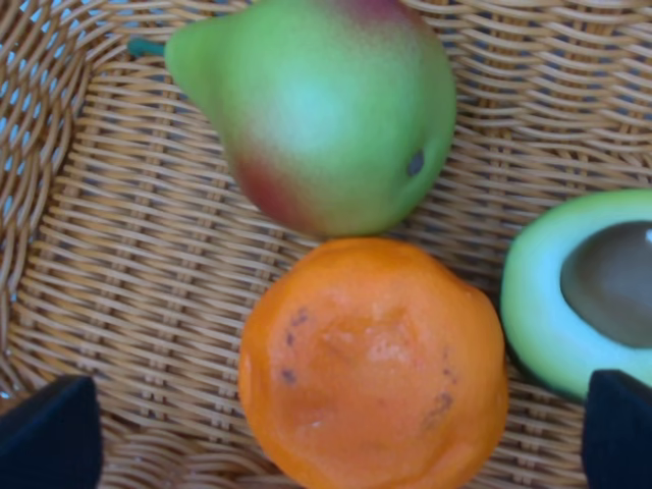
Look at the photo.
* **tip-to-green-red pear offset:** 0.5 cm left, then 4.9 cm up, then 4.5 cm forward
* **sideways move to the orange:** 0.7 cm right
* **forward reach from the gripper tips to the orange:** 2.8 cm
